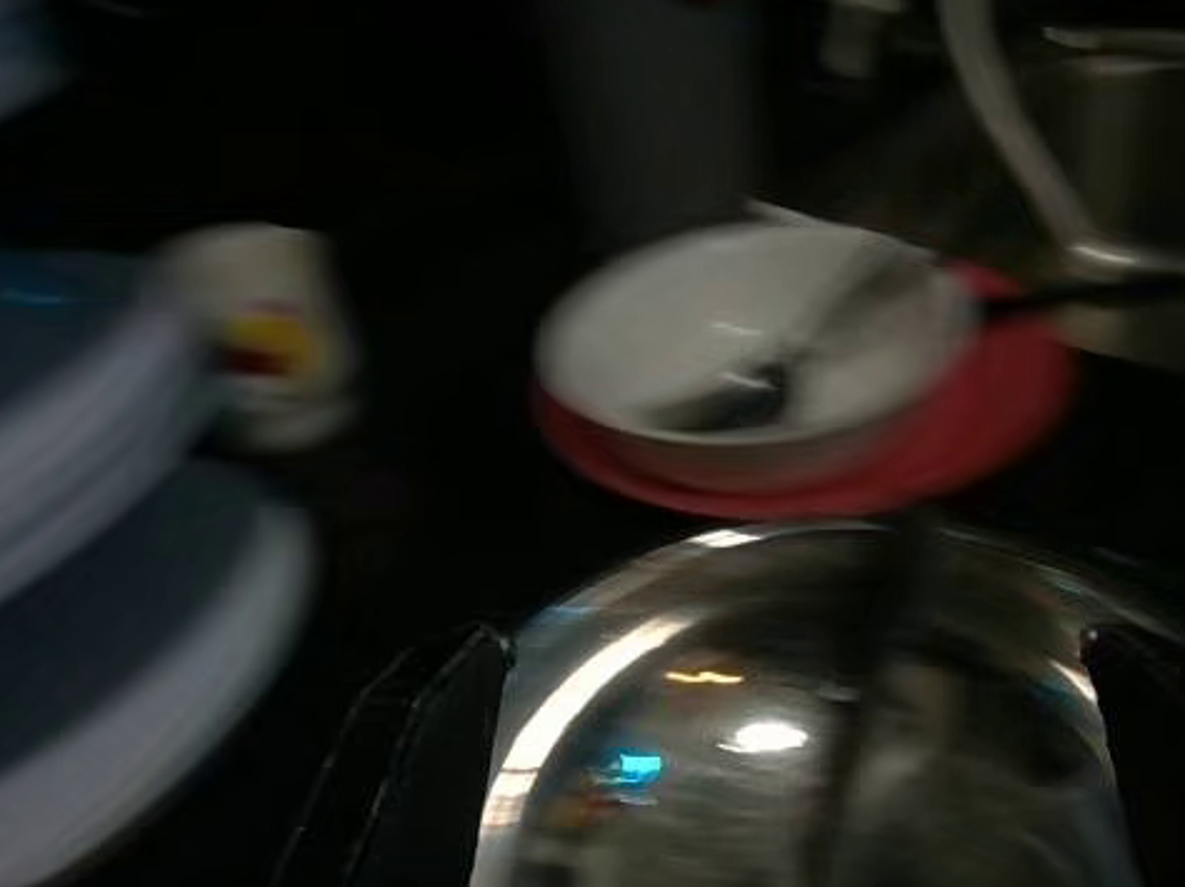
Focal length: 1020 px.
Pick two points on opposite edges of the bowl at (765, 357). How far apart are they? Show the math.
Actual span ≈ 15.2 cm
Endpoints: (536, 357), (953, 357)
Apparent span = 953 − 536 = 417 px
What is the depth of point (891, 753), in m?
0.224
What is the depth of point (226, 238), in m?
0.434
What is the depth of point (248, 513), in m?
0.381
